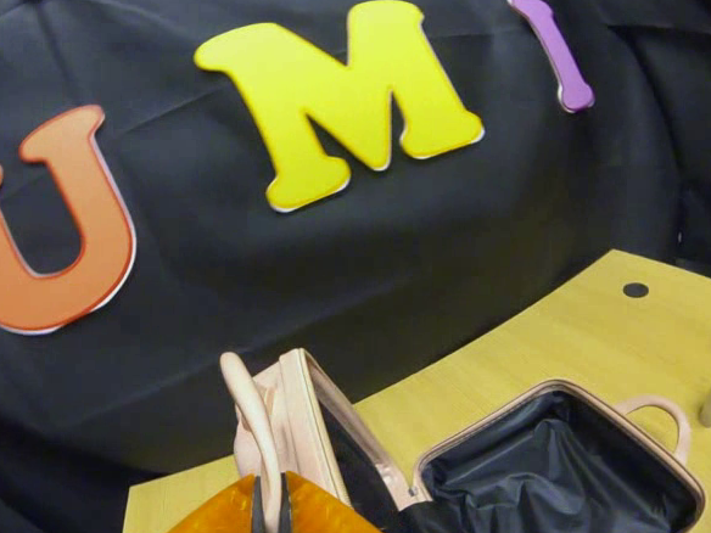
- Would you say the spot at pixel (220, 33) or the spot at pixel (490, 188) is farther from the camera?
- The spot at pixel (490, 188).
- Looking at this photo, what's the depth of the spot at pixel (72, 90)?
- 15.2 inches.
- Looking at this photo, what's the depth of the spot at pixel (157, 157)?
- 17.5 inches.
- depth from camera for the spot at pixel (264, 491)
- 4.2 inches.
